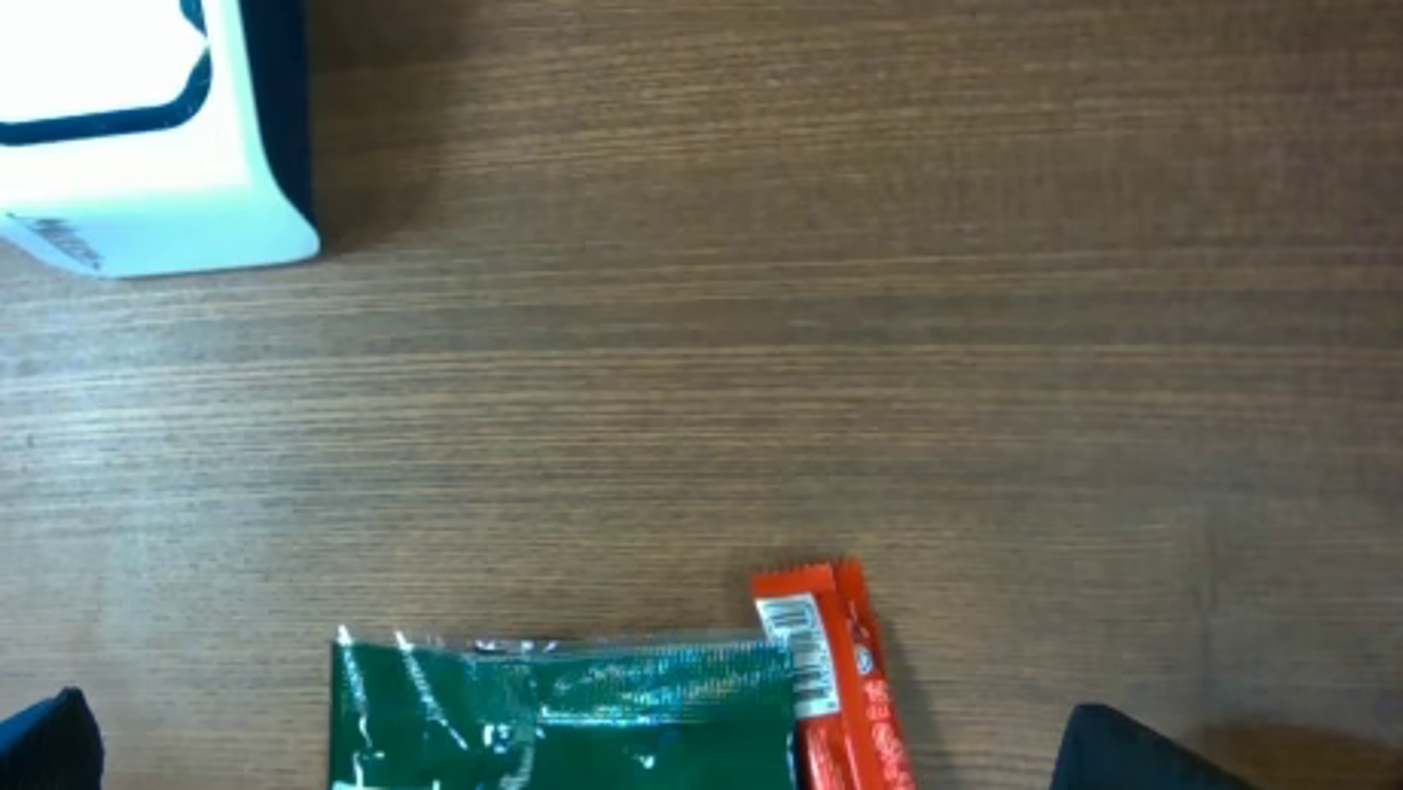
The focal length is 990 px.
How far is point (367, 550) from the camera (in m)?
0.30
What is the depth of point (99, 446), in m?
0.32
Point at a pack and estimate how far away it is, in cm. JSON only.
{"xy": [562, 776], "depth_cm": 26.0}
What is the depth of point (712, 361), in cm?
29.1
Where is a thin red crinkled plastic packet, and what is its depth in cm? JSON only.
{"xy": [812, 599], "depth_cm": 27.0}
